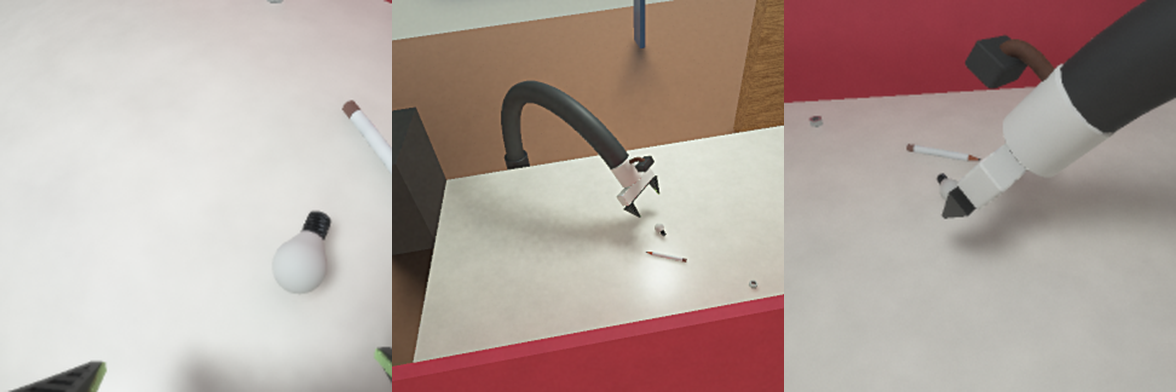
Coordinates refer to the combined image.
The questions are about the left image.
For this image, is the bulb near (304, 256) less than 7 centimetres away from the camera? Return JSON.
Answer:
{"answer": false}
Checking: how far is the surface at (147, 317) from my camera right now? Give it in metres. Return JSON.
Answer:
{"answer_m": 0.190}
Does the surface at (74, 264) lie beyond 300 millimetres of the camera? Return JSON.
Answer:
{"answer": false}
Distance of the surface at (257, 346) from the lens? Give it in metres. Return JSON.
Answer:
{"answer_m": 0.175}
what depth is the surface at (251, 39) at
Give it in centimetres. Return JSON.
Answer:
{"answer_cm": 31.0}
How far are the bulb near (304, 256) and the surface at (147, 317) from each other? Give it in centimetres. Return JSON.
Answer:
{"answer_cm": 8.9}
